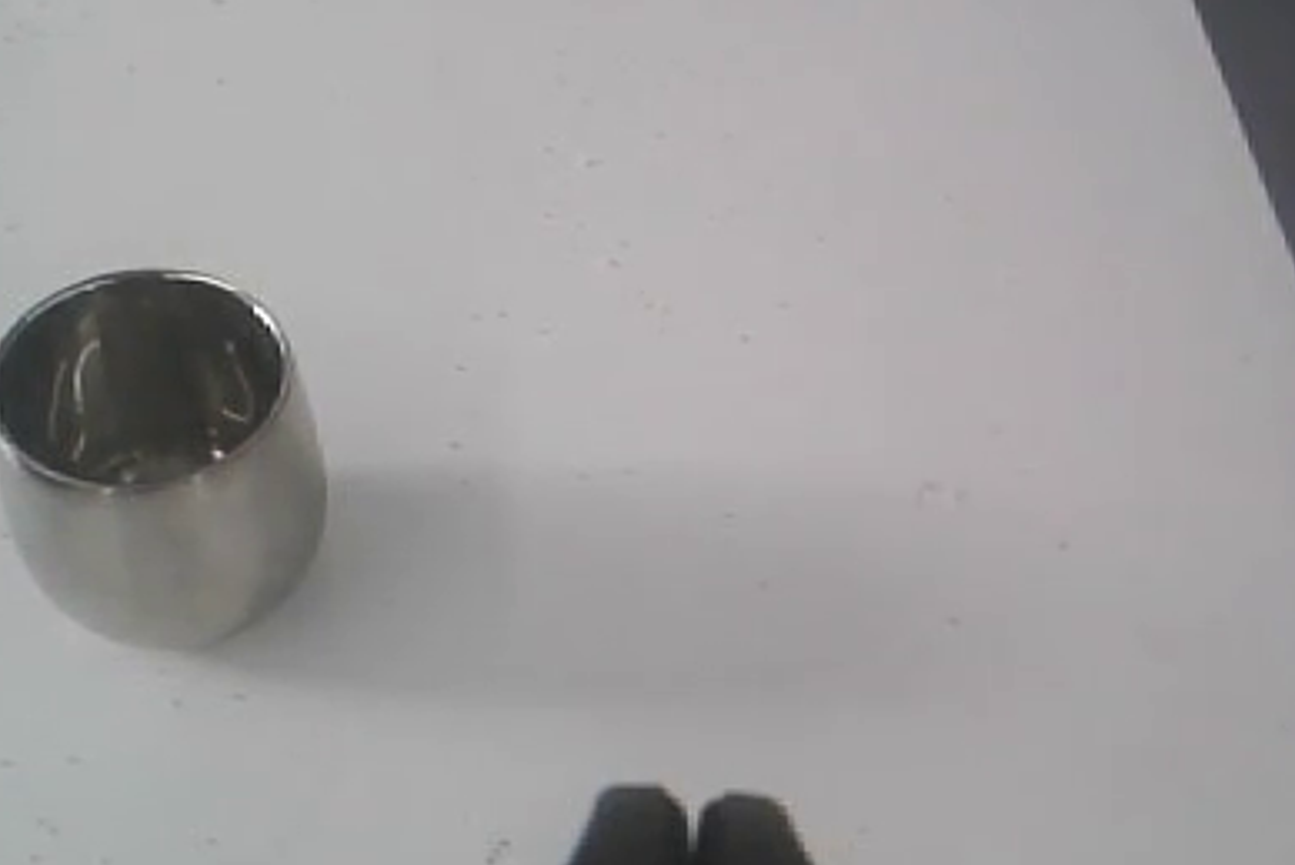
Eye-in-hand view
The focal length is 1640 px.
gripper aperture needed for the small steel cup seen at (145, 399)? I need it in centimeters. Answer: 7.1 centimeters
